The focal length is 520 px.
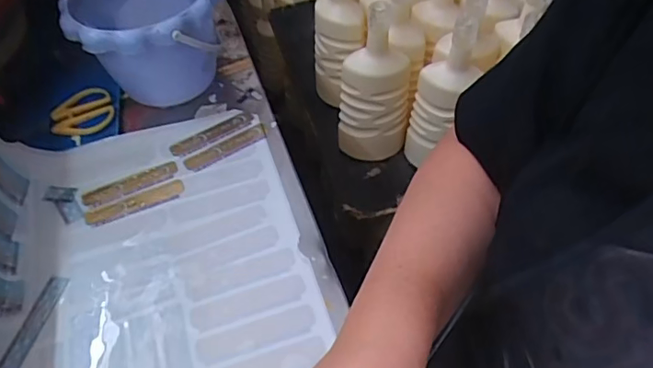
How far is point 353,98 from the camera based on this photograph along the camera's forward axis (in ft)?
2.659

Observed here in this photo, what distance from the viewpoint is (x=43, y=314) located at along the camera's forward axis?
0.444m

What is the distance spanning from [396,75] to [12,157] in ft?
1.632

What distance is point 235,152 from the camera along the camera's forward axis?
0.551 meters

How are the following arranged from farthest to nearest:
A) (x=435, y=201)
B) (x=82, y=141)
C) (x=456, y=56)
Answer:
(x=456, y=56) → (x=82, y=141) → (x=435, y=201)

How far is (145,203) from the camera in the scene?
0.513 m

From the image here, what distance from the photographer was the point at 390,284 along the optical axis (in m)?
0.295

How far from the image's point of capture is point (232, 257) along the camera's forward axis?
0.466 meters

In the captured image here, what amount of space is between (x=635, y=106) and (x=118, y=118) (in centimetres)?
51.4

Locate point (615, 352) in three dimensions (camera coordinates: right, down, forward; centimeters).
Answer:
(12.7, 7.4, 22.3)

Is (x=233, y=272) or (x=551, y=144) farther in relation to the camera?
(x=233, y=272)

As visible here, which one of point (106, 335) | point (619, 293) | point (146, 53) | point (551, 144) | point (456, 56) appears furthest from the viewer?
point (456, 56)

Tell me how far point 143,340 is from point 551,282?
31.4cm

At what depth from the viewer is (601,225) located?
234 mm

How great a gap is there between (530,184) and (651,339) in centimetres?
10.3

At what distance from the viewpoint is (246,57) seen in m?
0.653

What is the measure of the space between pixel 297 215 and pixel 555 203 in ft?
0.879

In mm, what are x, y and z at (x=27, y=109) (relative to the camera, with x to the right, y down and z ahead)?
(-334, -82, 600)

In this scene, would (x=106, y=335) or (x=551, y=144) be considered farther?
(x=106, y=335)

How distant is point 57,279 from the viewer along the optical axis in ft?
1.516

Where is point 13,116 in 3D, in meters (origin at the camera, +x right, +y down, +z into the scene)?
(-0.345, -0.074, 0.593)

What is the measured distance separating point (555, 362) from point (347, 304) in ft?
0.678

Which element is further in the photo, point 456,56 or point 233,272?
point 456,56
